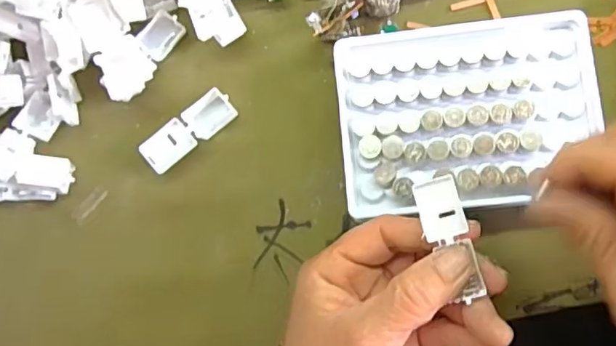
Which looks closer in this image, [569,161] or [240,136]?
[569,161]

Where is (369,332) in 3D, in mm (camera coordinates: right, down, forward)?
(26, 65, 226)

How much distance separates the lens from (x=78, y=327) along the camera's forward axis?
0.327m

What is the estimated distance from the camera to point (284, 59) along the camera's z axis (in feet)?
1.065

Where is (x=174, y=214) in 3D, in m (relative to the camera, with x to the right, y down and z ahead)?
(-0.075, 0.023, 0.325)

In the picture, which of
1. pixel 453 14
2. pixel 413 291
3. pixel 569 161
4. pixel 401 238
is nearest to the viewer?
pixel 569 161

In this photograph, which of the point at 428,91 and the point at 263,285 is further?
the point at 263,285

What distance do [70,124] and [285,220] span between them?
13.7cm

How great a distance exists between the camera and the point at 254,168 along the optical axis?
1.045ft

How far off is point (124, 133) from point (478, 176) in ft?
0.675

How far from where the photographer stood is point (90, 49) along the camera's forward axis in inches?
12.20

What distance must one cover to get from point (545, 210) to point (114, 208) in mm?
236

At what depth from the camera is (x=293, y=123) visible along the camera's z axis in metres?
0.317

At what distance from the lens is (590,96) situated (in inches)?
10.44

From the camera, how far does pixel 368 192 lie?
27.9 centimetres

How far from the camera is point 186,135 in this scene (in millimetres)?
317

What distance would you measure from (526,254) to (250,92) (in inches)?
7.05

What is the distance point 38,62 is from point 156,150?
87 mm

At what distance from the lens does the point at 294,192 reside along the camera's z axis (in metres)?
0.314

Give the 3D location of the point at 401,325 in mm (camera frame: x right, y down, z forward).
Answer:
(38, 62, 224)

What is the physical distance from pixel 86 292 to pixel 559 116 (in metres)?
0.276

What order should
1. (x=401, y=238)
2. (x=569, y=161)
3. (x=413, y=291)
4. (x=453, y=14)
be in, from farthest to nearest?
(x=453, y=14) → (x=401, y=238) → (x=413, y=291) → (x=569, y=161)

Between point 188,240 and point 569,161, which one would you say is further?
point 188,240
